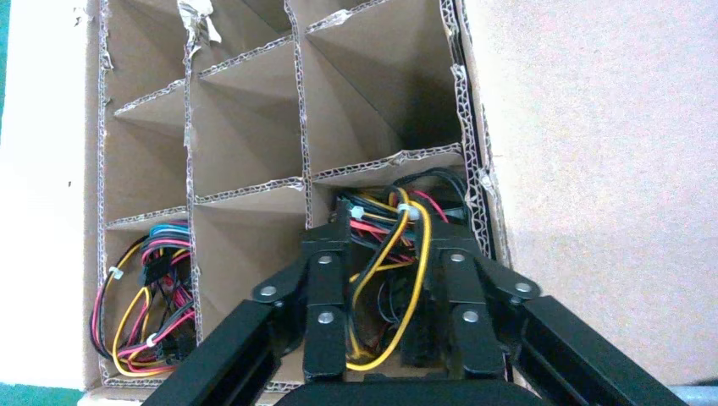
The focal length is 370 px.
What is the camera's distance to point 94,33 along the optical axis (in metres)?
0.310

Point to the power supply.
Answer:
(392, 244)

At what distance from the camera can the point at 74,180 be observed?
0.953 ft

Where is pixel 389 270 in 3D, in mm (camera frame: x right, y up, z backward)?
(18, -39, -228)

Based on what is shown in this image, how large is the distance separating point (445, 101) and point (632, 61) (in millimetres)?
186

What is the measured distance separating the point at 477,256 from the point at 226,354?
83 millimetres

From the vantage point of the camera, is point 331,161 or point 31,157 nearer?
point 331,161

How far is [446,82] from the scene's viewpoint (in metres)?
0.314

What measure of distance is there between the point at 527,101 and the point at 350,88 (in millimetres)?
163

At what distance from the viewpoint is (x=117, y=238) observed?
288 millimetres

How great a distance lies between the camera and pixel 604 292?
0.515 feet

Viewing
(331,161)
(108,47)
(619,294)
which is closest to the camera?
(619,294)

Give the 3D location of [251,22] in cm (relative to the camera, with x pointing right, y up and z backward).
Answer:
(-10.0, 17.1, -33.8)

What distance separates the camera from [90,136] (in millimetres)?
296

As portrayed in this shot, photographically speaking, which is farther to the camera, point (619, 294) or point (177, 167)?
point (177, 167)

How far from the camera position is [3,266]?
31.5cm

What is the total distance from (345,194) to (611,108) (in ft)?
0.466

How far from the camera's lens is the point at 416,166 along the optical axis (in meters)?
0.203
